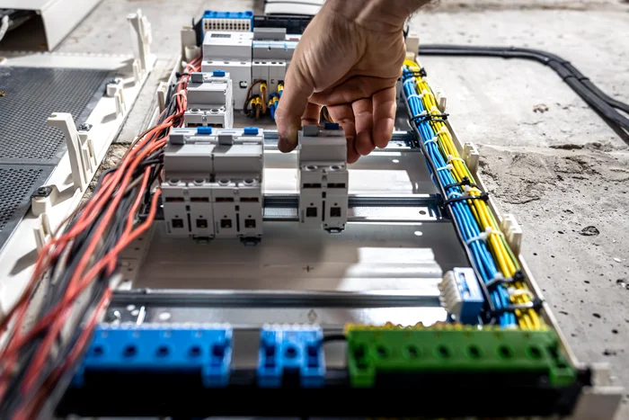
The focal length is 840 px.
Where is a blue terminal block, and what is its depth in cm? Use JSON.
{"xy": [159, 352], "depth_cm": 43.3}
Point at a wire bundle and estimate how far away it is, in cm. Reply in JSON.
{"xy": [469, 209], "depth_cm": 56.2}
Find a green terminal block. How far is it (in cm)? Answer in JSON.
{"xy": [455, 352], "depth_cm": 43.8}
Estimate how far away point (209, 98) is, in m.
0.631
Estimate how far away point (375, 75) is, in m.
0.596
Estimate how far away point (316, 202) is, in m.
0.549
